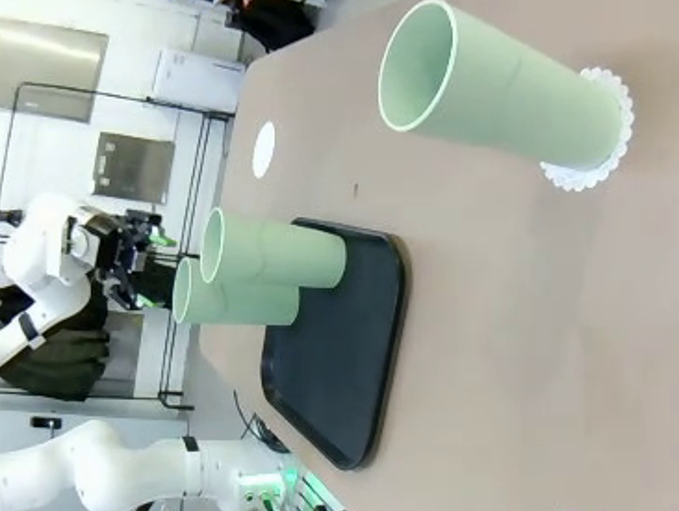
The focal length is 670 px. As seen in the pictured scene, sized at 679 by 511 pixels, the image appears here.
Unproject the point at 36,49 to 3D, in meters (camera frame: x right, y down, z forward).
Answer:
(-1.999, -1.417, 4.054)

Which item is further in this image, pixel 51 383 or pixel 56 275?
pixel 51 383

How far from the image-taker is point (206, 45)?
451.2 centimetres

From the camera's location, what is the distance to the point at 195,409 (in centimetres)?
436.0

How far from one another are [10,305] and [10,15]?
6.317ft

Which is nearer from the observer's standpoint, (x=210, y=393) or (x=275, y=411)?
(x=275, y=411)

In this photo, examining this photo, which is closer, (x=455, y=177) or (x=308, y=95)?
(x=455, y=177)

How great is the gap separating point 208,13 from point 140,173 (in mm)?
1212

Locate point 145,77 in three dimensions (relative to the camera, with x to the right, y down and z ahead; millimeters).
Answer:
(-1305, -1231, 4362)

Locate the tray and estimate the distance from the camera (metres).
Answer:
[334, 346], 0.795 metres

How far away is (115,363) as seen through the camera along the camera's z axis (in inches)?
176.37

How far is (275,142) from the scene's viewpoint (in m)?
1.100

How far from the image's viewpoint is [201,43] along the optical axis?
4.489 m

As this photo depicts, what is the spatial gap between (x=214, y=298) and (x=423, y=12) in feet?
1.715

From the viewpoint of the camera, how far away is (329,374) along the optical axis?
79.9 centimetres

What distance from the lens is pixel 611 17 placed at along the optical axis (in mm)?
471

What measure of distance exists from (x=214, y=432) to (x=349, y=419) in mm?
3401

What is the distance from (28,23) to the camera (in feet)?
13.152
